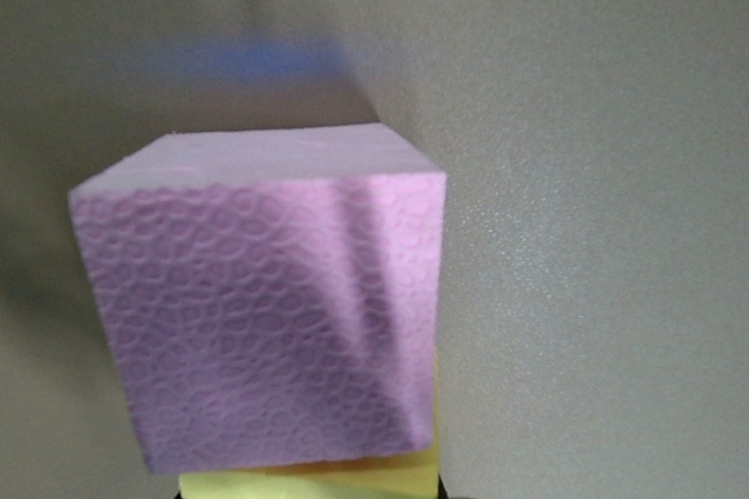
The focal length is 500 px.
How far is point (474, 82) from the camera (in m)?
0.134
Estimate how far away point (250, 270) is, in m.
0.084
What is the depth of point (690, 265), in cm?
15.6
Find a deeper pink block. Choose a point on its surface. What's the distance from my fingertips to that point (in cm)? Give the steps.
Where the fingertips would meet: pixel (320, 467), depth ≈ 16.4 cm
Deeper pink block: pixel (262, 263), depth ≈ 8.4 cm
Forward = object depth − fingertip depth = 8.4 − 16.4 = -8.0 cm
Right of the fingertips ≈ -0.4 cm
Down from the fingertips ≈ -6.3 cm
Straight-line distance = √(forward² + right² + down²) = √((-8.0)² + (-0.4)² + (-6.3)²) = 10.2 cm
